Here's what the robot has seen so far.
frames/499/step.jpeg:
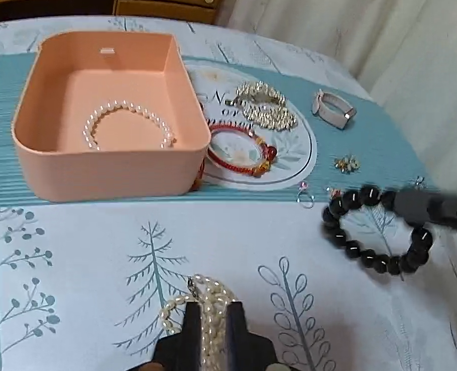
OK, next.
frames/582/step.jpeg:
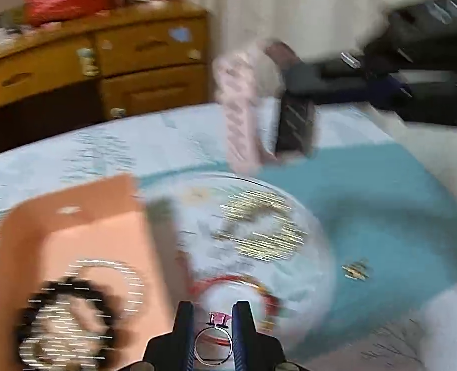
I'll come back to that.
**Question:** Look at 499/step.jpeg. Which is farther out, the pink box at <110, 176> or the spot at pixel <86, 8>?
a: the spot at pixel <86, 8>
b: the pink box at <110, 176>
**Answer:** a

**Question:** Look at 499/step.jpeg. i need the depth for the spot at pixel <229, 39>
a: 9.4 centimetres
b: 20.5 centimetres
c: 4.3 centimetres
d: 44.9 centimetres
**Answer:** d

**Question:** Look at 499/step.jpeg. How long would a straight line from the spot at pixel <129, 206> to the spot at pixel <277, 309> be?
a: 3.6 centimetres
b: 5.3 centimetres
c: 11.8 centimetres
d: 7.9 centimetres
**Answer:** c

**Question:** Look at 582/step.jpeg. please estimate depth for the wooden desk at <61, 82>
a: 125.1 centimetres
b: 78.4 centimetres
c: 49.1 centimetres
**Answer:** b

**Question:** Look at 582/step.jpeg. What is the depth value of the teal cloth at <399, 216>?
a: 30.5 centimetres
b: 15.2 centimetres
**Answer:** a

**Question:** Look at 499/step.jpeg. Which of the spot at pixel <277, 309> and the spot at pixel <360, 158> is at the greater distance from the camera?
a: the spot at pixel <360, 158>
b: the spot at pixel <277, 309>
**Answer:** a

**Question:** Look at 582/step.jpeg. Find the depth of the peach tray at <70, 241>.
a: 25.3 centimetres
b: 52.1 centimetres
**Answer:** a

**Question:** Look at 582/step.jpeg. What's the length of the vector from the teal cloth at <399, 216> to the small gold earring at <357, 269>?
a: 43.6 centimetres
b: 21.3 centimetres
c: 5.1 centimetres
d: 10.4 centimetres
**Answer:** d

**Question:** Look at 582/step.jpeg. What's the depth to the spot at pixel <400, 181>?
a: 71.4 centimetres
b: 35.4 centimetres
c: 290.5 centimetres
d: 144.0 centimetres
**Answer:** b

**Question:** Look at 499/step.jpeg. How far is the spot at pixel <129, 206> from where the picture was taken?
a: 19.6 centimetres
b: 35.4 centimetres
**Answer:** a

